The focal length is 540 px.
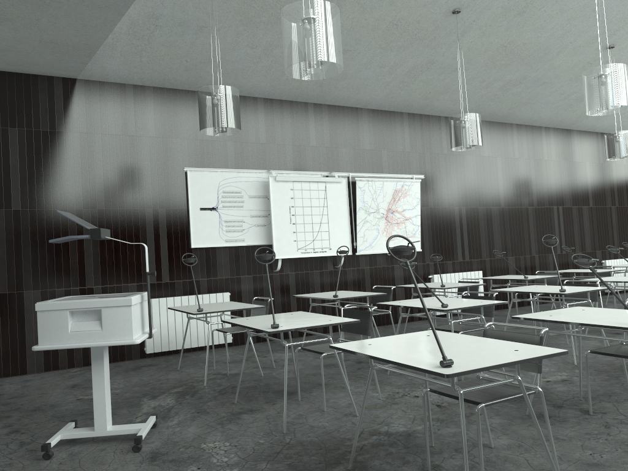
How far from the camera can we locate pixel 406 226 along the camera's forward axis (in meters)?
8.21

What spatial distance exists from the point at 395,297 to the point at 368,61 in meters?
3.41

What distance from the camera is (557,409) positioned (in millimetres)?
3667

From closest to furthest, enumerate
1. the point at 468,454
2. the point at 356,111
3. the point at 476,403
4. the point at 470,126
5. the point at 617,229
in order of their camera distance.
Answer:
1. the point at 476,403
2. the point at 468,454
3. the point at 470,126
4. the point at 356,111
5. the point at 617,229

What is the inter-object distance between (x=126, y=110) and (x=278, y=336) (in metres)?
3.41

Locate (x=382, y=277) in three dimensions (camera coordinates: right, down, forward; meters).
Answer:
(1.01, 0.62, 8.06)

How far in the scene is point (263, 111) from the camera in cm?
733

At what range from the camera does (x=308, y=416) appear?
3802 mm

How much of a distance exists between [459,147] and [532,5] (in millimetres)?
2008

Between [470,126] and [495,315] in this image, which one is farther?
[495,315]

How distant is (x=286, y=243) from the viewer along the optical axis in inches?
278

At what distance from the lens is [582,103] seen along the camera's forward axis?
9479mm

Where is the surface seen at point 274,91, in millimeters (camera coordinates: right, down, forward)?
(-528, -1919, 7259)

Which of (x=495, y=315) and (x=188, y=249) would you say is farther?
(x=495, y=315)

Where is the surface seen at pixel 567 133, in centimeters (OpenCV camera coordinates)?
(486, -196, 1042)

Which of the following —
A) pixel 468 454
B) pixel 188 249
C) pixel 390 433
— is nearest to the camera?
pixel 468 454

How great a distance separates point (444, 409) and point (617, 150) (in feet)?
18.2

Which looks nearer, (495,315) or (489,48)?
(489,48)

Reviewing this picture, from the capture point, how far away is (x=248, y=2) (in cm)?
562

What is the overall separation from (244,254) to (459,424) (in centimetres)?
410

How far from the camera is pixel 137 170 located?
644 centimetres

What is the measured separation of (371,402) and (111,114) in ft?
14.7

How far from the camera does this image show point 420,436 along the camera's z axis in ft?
10.8
